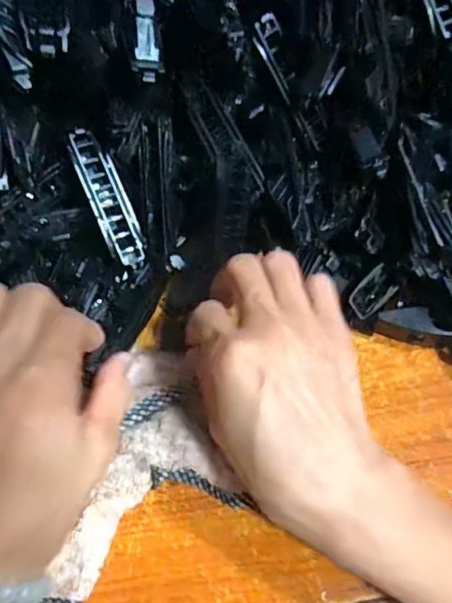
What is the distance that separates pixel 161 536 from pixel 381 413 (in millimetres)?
128

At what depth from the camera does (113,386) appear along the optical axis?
0.24 m

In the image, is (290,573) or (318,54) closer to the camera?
(290,573)

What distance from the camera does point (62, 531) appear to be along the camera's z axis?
19.5 centimetres

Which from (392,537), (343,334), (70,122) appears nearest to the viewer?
(392,537)

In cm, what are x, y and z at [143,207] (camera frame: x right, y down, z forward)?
(-4.7, -5.3, 28.6)

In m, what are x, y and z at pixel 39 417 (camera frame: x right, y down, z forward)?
(-0.068, 0.042, 0.185)

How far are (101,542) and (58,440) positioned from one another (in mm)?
84

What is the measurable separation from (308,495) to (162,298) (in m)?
0.15

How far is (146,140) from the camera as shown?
276 millimetres

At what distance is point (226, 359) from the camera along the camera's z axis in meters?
0.21

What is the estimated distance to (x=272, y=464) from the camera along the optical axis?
199 mm

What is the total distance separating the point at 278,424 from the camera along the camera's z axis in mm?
199

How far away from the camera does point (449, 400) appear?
0.887 ft

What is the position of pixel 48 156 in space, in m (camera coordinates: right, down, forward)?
(-0.094, -0.077, 0.269)

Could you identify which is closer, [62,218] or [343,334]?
[343,334]

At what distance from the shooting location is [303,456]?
197 mm

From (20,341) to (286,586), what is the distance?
0.541 feet

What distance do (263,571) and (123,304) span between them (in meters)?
0.15

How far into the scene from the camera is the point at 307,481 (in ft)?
0.65

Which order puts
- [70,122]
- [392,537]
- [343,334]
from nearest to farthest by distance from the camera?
[392,537]
[343,334]
[70,122]

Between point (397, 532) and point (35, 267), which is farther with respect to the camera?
point (35, 267)

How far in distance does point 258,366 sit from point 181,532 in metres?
0.11
